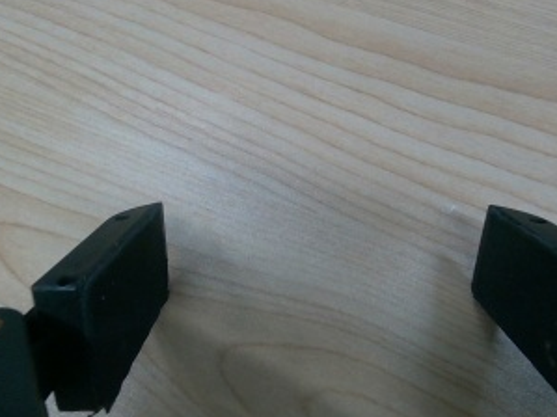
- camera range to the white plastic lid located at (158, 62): not found
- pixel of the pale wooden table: (334, 107)
